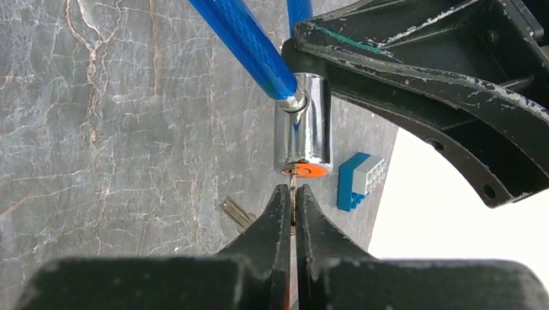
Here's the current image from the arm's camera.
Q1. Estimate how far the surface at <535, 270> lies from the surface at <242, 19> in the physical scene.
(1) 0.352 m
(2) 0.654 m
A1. 2

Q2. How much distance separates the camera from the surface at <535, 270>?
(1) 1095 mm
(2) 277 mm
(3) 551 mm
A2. 3

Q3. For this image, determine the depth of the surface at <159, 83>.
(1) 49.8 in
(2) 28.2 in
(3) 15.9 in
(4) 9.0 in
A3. 4

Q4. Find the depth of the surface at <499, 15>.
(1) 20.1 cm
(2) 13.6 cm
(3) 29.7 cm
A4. 2

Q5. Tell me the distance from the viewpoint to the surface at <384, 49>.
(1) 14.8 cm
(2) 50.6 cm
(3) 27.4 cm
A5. 1

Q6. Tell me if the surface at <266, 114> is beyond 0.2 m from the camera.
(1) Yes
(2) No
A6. 1

